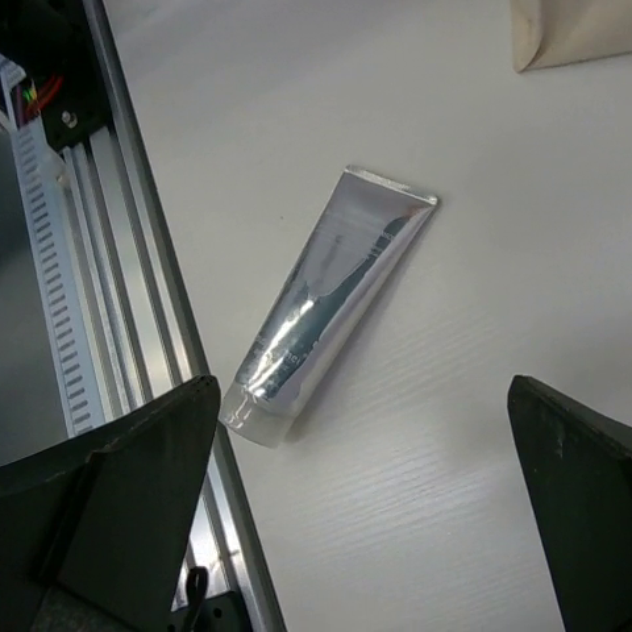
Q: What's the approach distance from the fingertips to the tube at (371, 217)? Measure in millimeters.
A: Approximately 199 millimeters.
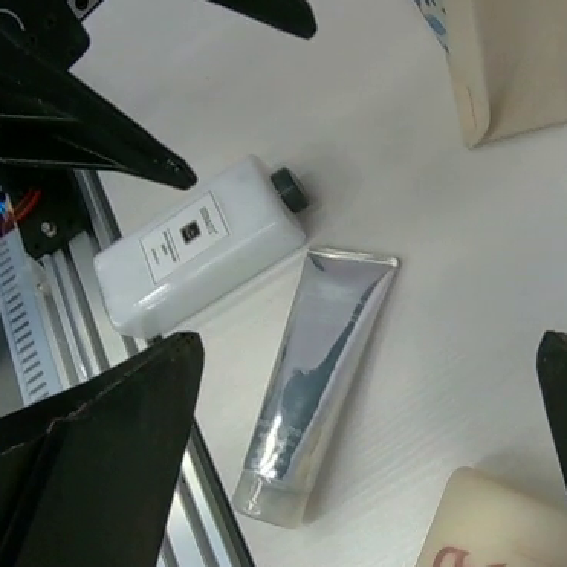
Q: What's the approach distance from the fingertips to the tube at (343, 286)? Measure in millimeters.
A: Approximately 194 millimeters.
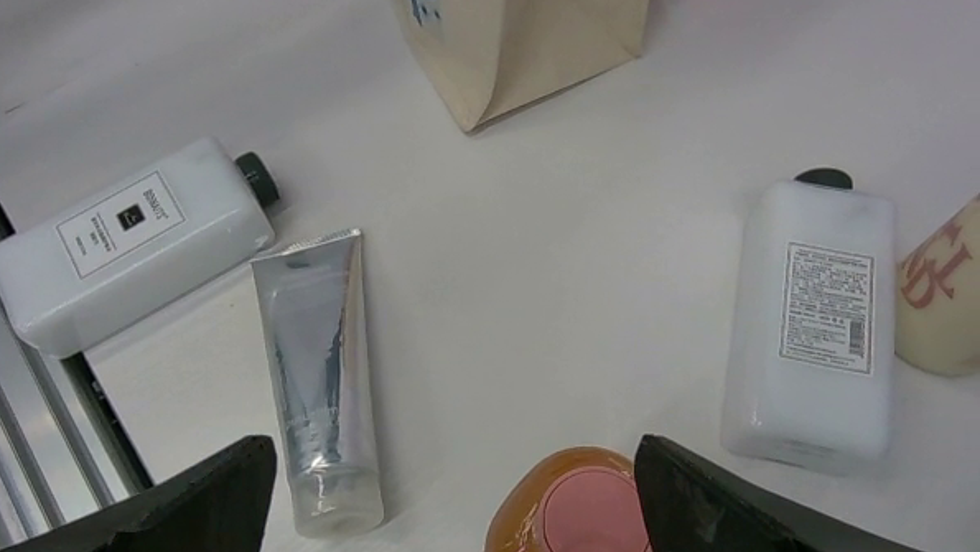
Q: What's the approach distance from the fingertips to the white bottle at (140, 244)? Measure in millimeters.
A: Approximately 230 millimeters.
